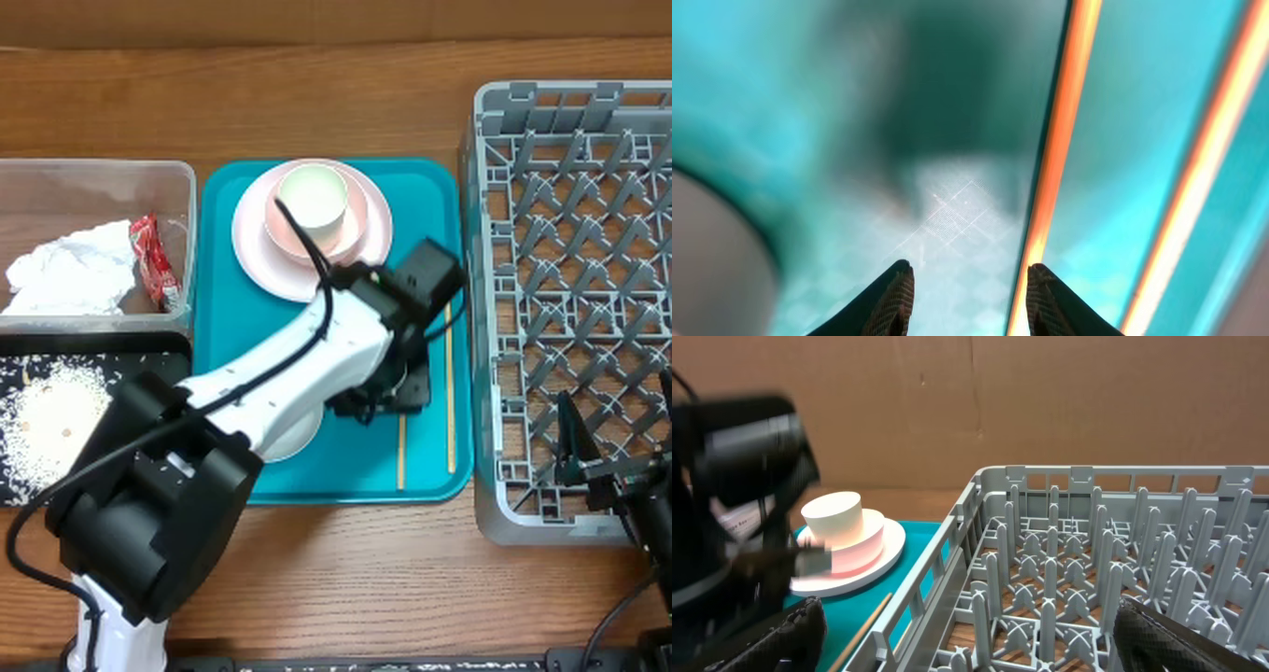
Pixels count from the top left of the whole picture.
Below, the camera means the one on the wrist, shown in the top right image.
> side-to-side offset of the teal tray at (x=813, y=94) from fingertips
Close to 48 mm to the left.
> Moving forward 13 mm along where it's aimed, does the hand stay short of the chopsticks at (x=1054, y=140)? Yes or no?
Yes
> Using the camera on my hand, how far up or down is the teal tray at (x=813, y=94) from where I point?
Target offset 52 mm up.
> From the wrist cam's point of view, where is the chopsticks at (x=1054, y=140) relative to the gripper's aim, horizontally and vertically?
You'd go 29 mm to the right and 36 mm up.
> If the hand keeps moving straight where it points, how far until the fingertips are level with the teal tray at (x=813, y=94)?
About 23 mm along the axis.
